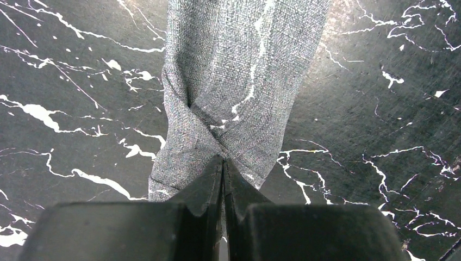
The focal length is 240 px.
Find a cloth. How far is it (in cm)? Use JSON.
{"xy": [242, 43], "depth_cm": 12.3}
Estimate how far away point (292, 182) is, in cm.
18.1
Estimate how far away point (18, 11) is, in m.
0.146
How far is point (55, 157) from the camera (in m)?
0.179
